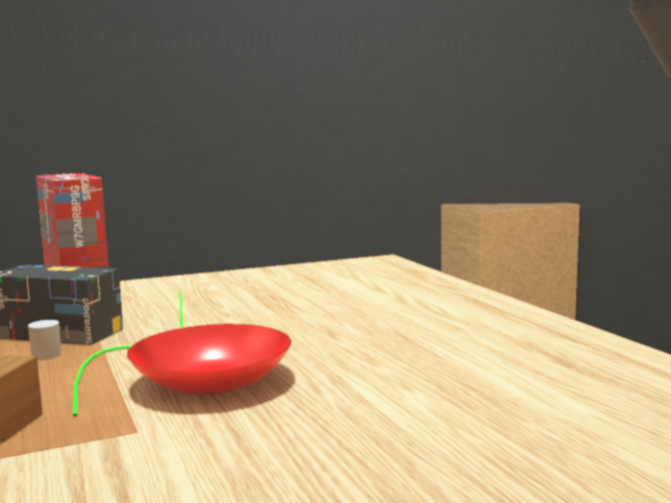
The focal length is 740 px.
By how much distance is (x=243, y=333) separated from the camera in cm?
76.5

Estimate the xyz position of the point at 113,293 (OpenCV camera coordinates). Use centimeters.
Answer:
(-25.6, 4.9, 86.9)

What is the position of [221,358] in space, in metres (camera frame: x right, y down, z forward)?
(-0.115, 0.108, 0.751)

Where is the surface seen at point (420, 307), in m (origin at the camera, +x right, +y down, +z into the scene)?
(0.111, 0.074, 0.957)

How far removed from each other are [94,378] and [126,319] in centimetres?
21.8

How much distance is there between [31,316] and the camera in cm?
84.8

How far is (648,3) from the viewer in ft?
1.139

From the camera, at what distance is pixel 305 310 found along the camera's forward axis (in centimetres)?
95.7

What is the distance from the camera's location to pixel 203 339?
76.4 cm

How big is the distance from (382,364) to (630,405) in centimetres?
23.9

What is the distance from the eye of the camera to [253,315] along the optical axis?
94.0 centimetres

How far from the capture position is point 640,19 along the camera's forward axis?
360 millimetres

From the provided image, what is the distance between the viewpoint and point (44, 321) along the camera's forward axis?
80.3 cm

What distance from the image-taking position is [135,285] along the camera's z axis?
1128 mm
